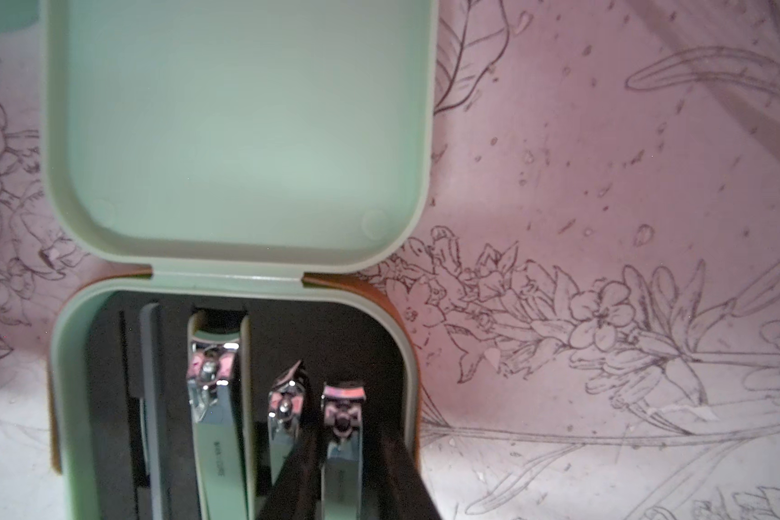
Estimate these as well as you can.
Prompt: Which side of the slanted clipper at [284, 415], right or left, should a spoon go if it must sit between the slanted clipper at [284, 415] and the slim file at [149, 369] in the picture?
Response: left

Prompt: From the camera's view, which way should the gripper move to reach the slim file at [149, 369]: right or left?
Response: left

